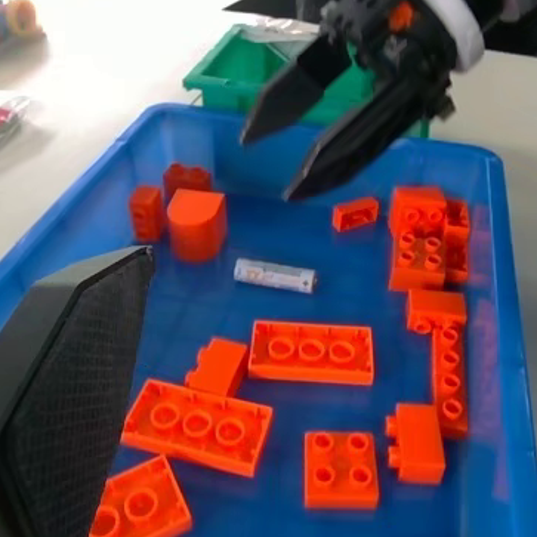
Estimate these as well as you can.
**Question:** For a two-finger grasp, how wide is the orange brick at (339, 457), in millimetres?
**Answer:** 29 millimetres

**Question:** checking depth order, the silver-grey battery at (274, 275) or the orange brick at (339, 457) nearer the camera?
**Answer:** the orange brick

